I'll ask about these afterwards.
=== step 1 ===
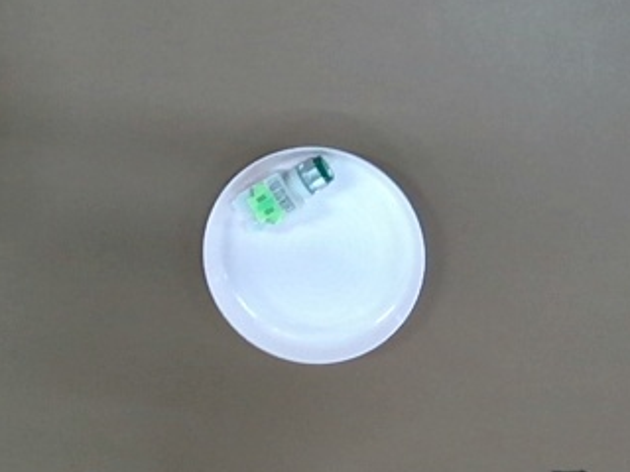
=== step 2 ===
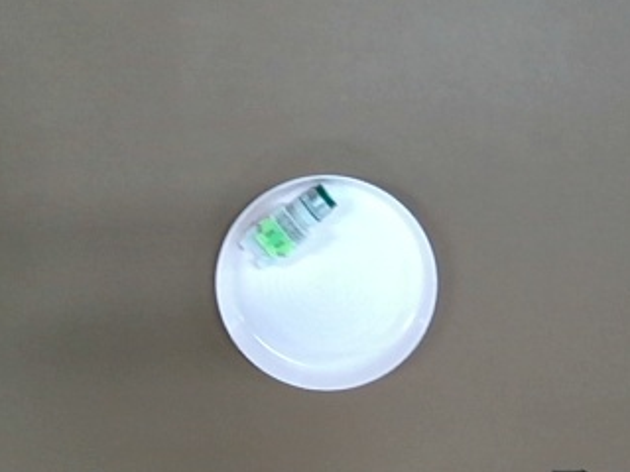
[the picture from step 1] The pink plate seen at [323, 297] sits 65.2 centimeters from the camera.
